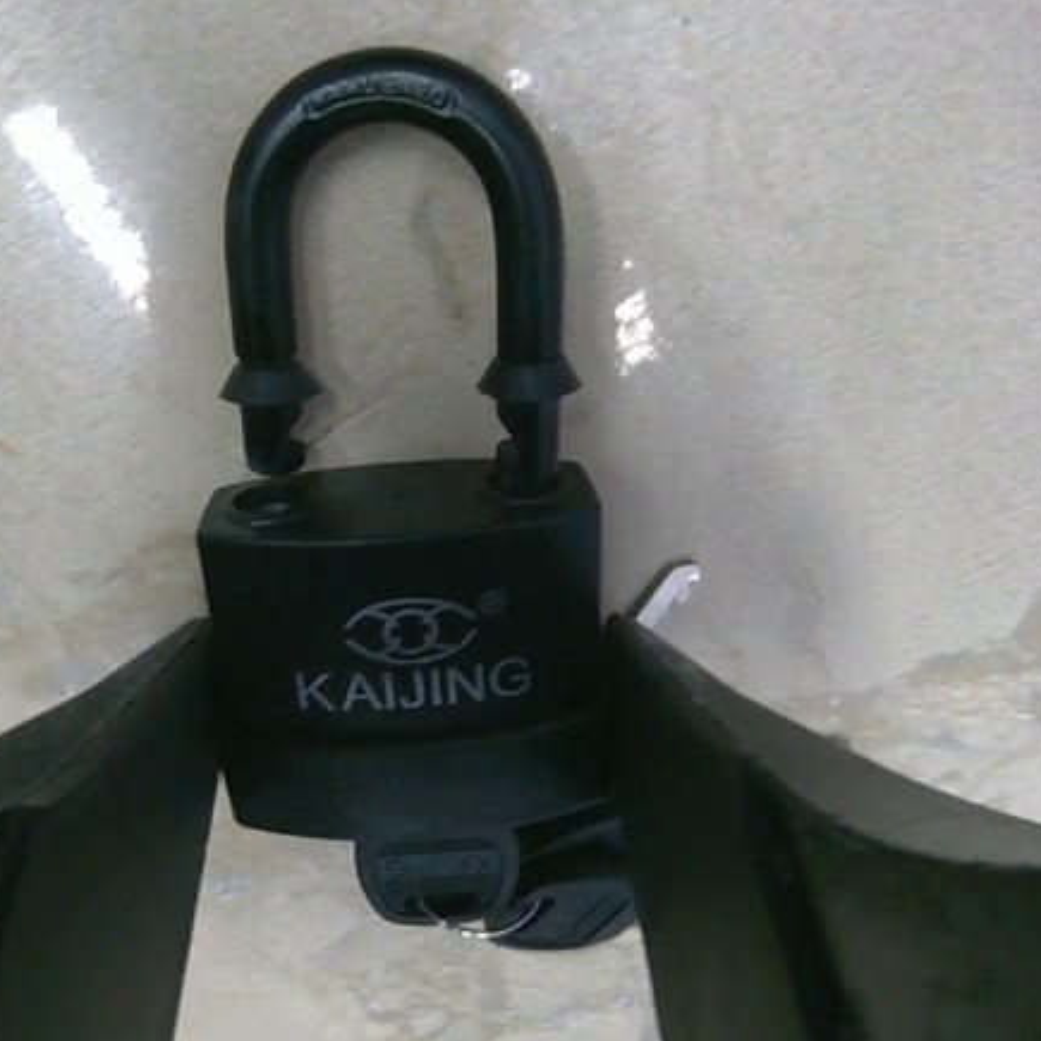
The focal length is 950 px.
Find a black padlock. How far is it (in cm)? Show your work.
Location: (408, 606)
Edges: (383, 48), (409, 835)
Apparent size = √((409 − 383)² + (835 − 48)²) = 787 px
Physical size ≈ 10.1 cm
Distance from the camera = focal length × physical size / apparent size = 950 × 10.1 / 787 = 12.2 cm
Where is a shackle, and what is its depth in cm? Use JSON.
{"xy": [386, 84], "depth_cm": 10.6}
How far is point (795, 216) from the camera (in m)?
0.123
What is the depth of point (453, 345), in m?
0.130
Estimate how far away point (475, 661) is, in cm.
12.5
